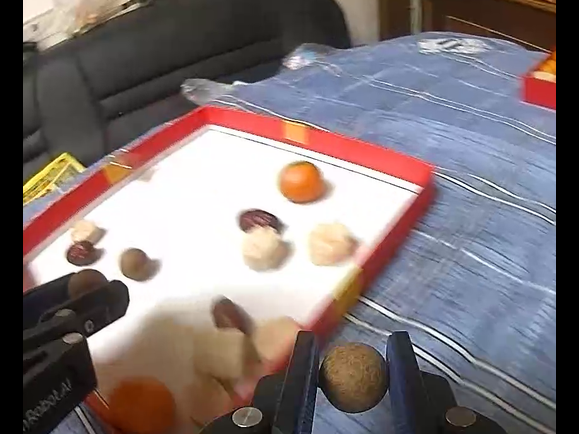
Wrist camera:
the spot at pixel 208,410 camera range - 0.16 meters
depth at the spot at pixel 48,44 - 1.06 meters
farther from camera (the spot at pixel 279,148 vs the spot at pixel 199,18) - The spot at pixel 199,18
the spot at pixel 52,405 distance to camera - 0.09 meters
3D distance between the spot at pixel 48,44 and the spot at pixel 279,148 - 1.21 meters
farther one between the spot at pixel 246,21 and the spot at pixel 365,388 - The spot at pixel 246,21
